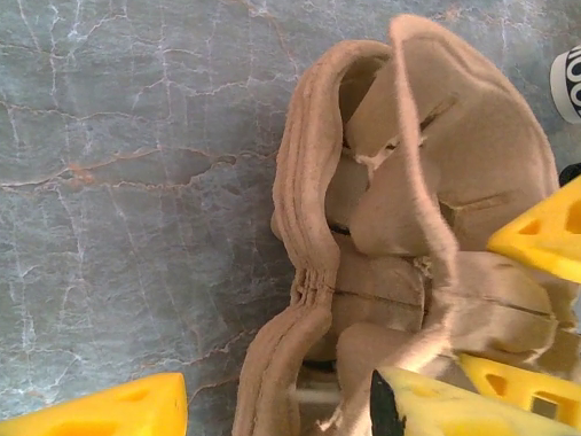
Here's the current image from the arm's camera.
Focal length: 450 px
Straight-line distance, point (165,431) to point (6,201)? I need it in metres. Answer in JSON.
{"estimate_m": 0.122}
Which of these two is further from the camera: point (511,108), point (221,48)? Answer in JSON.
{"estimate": "point (221,48)"}
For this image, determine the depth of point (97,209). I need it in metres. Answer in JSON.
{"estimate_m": 0.177}
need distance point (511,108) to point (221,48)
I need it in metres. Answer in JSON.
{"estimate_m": 0.131}
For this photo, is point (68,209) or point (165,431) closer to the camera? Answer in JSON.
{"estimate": "point (165,431)"}
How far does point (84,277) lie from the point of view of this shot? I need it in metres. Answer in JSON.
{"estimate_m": 0.172}
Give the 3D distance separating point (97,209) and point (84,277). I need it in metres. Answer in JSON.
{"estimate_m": 0.027}
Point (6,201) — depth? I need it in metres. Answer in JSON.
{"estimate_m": 0.160}
